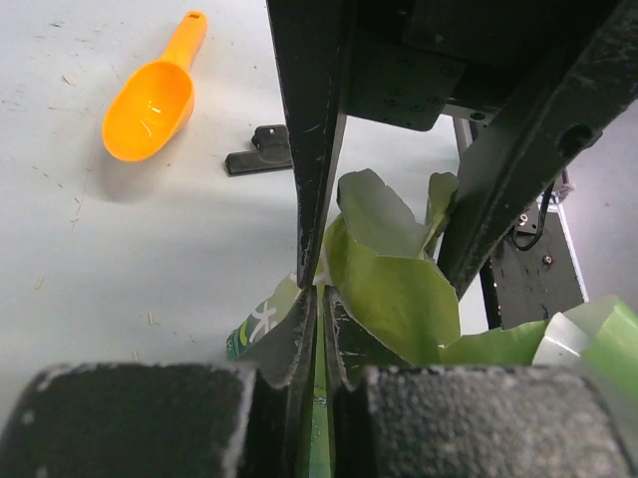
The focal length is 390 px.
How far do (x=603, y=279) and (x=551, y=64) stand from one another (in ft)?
1.519

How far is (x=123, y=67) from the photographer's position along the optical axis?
39.5 cm

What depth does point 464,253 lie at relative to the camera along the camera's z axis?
133 mm

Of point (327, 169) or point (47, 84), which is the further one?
point (47, 84)

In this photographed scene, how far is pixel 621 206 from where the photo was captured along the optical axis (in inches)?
20.91

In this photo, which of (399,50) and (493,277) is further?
(493,277)

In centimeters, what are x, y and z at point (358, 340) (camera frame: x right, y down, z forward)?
(0.8, 2.3, 9.4)

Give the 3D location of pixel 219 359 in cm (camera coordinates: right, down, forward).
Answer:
(-8.2, 9.0, 30.9)

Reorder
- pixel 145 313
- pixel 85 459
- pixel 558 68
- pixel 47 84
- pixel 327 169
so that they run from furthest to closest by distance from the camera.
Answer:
pixel 47 84 > pixel 145 313 > pixel 327 169 > pixel 558 68 > pixel 85 459

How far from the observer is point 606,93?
0.312 feet

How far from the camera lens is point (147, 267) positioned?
0.321 metres

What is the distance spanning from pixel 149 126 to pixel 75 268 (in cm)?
14.3

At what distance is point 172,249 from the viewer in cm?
33.3

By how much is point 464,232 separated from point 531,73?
0.053 metres

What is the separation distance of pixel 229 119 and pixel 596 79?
1.200 feet

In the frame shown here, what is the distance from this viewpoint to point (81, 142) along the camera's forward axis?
348 mm

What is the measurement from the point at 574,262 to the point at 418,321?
0.428 metres

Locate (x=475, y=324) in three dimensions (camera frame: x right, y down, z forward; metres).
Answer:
(0.152, 0.079, 0.392)

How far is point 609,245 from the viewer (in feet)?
1.617

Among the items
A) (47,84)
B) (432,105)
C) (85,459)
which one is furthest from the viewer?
(47,84)

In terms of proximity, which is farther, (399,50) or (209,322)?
(209,322)

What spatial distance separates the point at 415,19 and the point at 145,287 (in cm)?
28.3

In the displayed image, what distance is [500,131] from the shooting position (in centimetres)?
12.6
